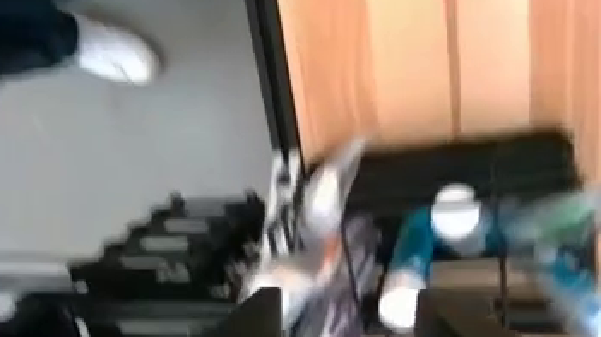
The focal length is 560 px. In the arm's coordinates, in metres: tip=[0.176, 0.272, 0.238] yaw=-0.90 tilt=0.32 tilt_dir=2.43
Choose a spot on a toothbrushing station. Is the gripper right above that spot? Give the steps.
Toothbrushing station: at (528, 163)
Spot straight below the gripper: (446, 83)
Gap right in the image ~ 0.052 m
Gap up in the image ~ -0.040 m
Image right, in the arm's axes = (cos(yaw), sin(yaw)) = (cos(-0.90), sin(-0.90)) = (0.622, -0.783)
Image up, in the arm's axes = (-sin(yaw), cos(yaw)) = (0.783, 0.622)
Move = gap right * image right + gap up * image up = 0.052 * (0.622, -0.783) + (-0.040) * (0.783, 0.622) = (0.001, -0.066) m
Target = tip + move = (0.176, 0.272) + (0.001, -0.066) = (0.177, 0.206) m
Length of the move = sqrt(0.001**2 + (-0.066)**2) = 0.066 m
Lined up (within 0.02 m)? 0.066 >= 0.02, so no
